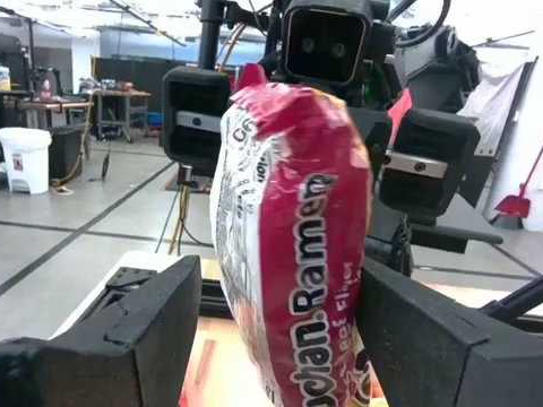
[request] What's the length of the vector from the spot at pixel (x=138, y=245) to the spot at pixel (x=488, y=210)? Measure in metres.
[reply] Approx. 3.64 metres
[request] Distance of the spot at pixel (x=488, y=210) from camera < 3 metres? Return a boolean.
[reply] False
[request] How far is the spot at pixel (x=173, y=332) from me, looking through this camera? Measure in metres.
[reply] Approx. 0.08 metres
